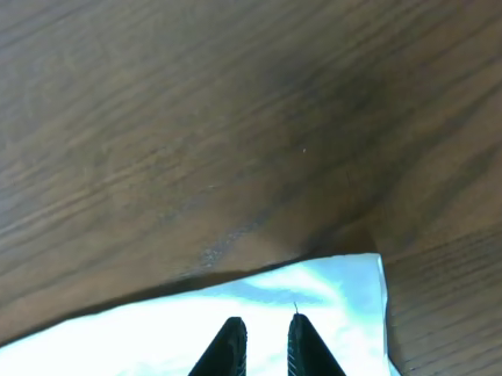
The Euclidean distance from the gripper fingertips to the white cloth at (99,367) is 5.3 inches.
